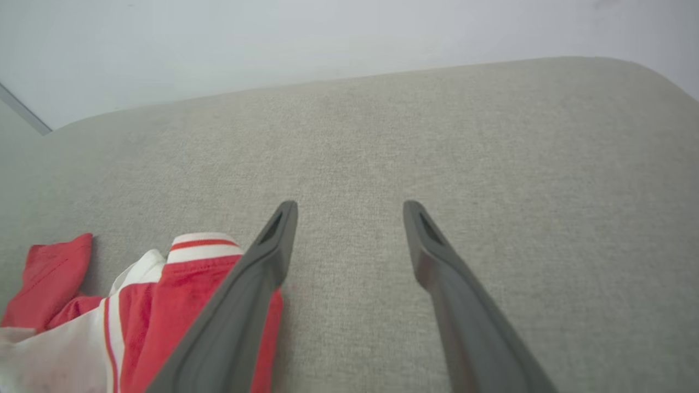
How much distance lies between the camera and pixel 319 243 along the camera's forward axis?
0.209m

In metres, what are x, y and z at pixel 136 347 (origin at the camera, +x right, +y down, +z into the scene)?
(-0.126, 0.090, 0.152)

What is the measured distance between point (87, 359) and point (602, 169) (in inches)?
15.71

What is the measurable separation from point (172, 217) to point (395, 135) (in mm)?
234

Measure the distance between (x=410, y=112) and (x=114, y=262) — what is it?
32.8 centimetres

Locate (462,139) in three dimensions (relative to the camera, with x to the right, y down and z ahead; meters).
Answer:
(0.109, -0.055, 0.258)

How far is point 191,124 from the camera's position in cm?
37.9

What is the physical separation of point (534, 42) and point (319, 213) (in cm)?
53.8

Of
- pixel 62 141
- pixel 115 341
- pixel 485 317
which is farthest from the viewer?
pixel 62 141

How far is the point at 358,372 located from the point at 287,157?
0.205 metres

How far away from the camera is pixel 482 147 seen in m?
0.247

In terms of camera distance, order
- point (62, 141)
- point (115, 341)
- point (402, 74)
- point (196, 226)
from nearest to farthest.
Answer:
1. point (115, 341)
2. point (196, 226)
3. point (402, 74)
4. point (62, 141)

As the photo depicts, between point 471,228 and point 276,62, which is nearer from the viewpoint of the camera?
point 471,228

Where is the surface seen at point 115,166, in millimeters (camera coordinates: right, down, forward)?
(-304, -39, 336)

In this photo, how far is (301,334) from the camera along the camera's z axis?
0.570 ft

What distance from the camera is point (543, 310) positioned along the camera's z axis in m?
0.159

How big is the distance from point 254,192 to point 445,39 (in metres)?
0.466

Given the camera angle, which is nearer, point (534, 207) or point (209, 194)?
point (534, 207)

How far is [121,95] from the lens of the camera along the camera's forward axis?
2.193 feet

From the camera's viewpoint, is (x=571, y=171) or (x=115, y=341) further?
(x=571, y=171)

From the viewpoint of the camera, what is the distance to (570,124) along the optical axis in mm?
254

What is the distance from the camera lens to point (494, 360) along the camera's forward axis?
0.057 m

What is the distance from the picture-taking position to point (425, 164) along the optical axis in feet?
0.798
